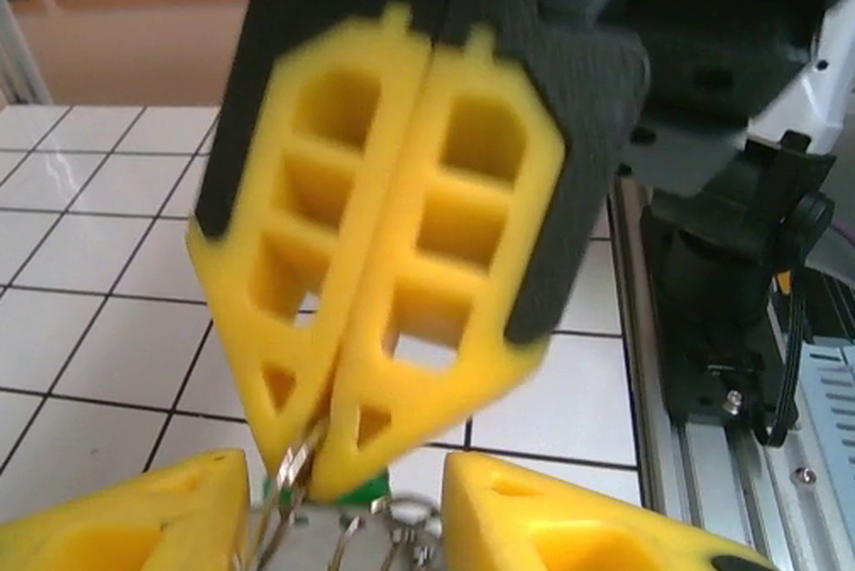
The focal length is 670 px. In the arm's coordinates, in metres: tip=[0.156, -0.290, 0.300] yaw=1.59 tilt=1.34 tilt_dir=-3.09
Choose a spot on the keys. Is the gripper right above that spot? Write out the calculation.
Keys: at (369, 487)
Spot straight below the gripper: (345, 483)
Gap right in the picture ≈ 0.003 m
Gap up in the picture ≈ 0.001 m
Picture right, in the arm's axes = (cos(yaw), sin(yaw)) = (cos(1.59), sin(1.59)) = (-0.019, 1.000)
Picture up, in the arm's axes = (-sin(yaw), cos(yaw)) = (-1.000, -0.019)
Move = gap right · picture right + gap up · picture up = 0.003 · (-0.019, 1.000) + 0.001 · (-1.000, -0.019) = (-0.001, 0.003) m
Goal = tip + move = (0.156, -0.290) + (-0.001, 0.003) = (0.155, -0.287) m
Distance to move = √((-0.001)² + 0.003²) = 0.003 m
Lined up (within 0.02 m)? 0.003 < 0.02, so yes
